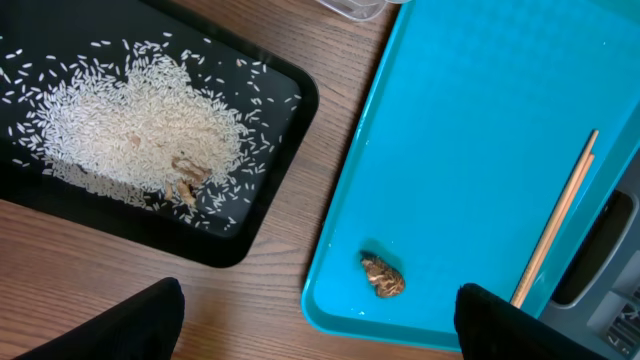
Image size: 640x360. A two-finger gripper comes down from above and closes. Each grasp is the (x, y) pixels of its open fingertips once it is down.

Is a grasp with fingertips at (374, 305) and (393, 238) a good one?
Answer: Yes

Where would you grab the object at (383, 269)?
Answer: [[358, 280], [401, 257]]

